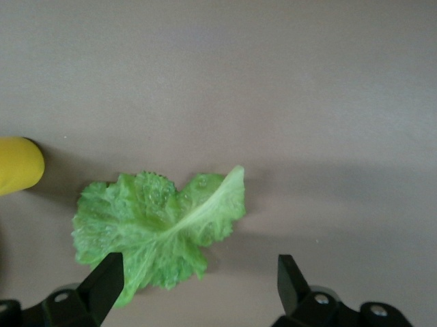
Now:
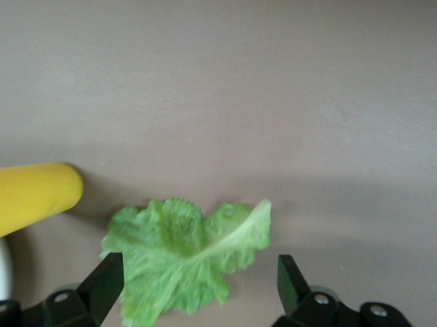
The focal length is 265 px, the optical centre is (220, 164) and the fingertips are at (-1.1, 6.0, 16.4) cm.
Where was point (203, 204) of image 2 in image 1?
[177, 177]
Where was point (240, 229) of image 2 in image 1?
[212, 198]
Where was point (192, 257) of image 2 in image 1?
[166, 230]
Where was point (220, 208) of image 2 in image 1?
[193, 179]
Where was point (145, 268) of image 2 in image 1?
[119, 245]
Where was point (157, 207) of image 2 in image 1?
[127, 181]
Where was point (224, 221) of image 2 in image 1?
[198, 192]
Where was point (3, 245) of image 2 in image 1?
out of view
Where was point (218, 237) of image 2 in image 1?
[192, 208]
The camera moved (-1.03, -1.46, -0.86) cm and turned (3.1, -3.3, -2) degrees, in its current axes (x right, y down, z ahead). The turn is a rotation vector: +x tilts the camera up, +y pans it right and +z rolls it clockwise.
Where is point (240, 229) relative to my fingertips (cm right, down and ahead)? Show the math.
In image 1: (212, 198)
Lens distortion: small
With the camera's turn undone = (212, 198) rotated by (-3.1, 3.3, 2) degrees = (226, 213)
Shift in y = 213 - 229 = -16 px
Pixels from centre = 213 - 164 = 49 px
Depth = (focal length * move down - pixels from centre * move ahead) / shift = (265 * (-1.46) - 49 * (-0.86)) / (-16) = (-386.9 - (-42.14)) / (-16) = -344.76 / (-16) = 21.5 cm
Right of the camera = (x - centre x) * depth / focal length = (240 - 220) * 21.5 / 265 = 1.6 cm
Down from the camera = (y - centre y) * depth / focal length = (229 - 164) * 21.5 / 265 = 5.3 cm
Offset = (right, down, depth) - fingertips = (1.6, 5.3, 21.5) - (-1.1, 6.0, 16.4) = (2.7, -0.7, 5.1) cm
If I closed now, would that point be between the fingertips? no
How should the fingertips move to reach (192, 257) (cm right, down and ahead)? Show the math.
In image 1: (166, 230)
Lens distortion: small
With the camera's turn undone = (166, 230) rotated by (-3.1, 3.3, 2) degrees = (179, 243)
Shift in y = 243 - 257 = -14 px
Pixels from centre = 243 - 164 = 79 px
Depth = (focal length * move down - pixels from centre * move ahead) / shift = (265 * (-1.46) - 79 * (-0.86)) / (-14) = (-386.9 - (-67.94)) / (-14) = -318.96 / (-14) = 22.8 cm
Right of the camera = (x - centre x) * depth / focal length = (192 - 220) * 22.8 / 265 = -2.4 cm
Down from the camera = (y - centre y) * depth / focal length = (257 - 164) * 22.8 / 265 = 8.0 cm
Offset = (right, down, depth) - fingertips = (-2.4, 8.0, 22.8) - (-1.1, 6.0, 16.4) = (-1.3, 2.0, 6.4) cm
If I closed now, would that point be between the fingertips? no
